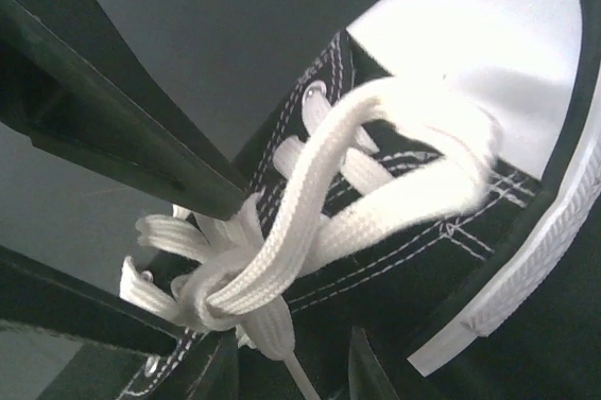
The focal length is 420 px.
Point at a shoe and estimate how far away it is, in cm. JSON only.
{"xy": [457, 44], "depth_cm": 10.2}
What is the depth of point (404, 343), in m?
0.102
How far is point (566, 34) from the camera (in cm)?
9.1
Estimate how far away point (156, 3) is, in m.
0.239
